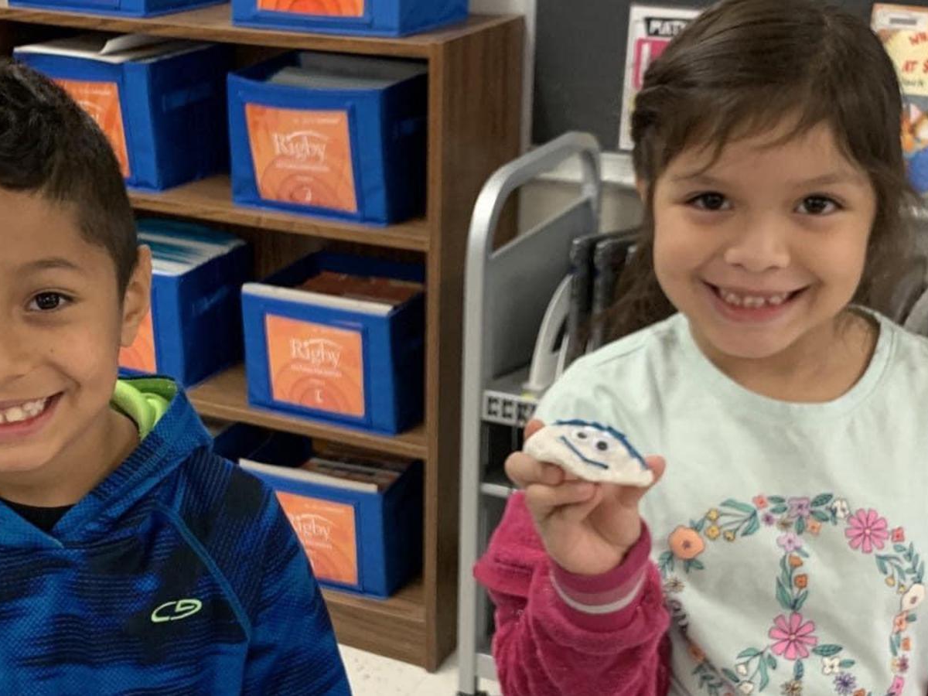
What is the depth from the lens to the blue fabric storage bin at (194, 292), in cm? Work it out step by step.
Edge pixels: (202, 225), (181, 385)
Real size across the line of sight ≈ 32.6 cm
Size in pixels = √((202 − 181)² + (385 − 225)²) = 161 px
Focal length ≈ 1310 px
Depth = focal length × real size ÷ size in pixels = 1310 × 32.6 ÷ 161 = 265.3 cm
